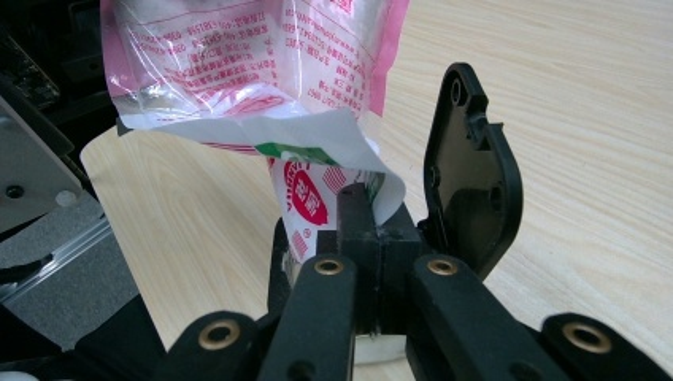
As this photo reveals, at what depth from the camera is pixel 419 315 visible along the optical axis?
7.5 cm

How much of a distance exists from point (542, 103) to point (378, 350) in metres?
0.26

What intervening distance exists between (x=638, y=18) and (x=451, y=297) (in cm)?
45.3

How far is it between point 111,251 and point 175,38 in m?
1.31

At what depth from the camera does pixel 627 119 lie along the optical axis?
28.2 cm

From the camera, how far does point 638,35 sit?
0.34m

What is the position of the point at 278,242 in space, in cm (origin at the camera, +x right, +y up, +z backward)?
(-3.2, -2.9, -19.1)

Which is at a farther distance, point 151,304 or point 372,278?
point 151,304

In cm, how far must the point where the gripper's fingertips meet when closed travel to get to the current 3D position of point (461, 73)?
6.0

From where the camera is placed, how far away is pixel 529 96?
0.32m

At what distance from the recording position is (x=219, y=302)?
0.883ft

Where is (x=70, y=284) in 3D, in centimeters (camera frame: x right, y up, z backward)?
(-89.1, -31.9, -114.9)

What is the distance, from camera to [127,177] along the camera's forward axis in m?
0.39

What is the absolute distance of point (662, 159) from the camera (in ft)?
0.84

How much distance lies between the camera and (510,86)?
0.34 metres

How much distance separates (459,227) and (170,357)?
0.11 metres

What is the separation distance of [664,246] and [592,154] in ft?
0.27

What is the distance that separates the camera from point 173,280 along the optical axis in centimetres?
29.3

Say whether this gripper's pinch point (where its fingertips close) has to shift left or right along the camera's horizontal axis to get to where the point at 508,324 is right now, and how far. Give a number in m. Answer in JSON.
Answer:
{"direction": "right", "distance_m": 0.019}

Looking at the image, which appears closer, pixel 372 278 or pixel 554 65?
pixel 372 278

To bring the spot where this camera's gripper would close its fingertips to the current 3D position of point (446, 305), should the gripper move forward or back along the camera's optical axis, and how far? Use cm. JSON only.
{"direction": "back", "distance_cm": 5.1}

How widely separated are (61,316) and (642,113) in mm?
1452

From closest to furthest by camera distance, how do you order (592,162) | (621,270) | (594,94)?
(621,270), (592,162), (594,94)

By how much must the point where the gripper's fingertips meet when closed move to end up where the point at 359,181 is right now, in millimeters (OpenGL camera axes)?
(-1, 10, -10)

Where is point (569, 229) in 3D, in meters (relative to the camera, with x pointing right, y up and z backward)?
(0.163, -0.028, -0.240)

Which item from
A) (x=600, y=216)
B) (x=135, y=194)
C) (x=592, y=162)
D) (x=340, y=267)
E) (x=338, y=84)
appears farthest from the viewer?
(x=135, y=194)

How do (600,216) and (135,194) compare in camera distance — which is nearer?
(600,216)
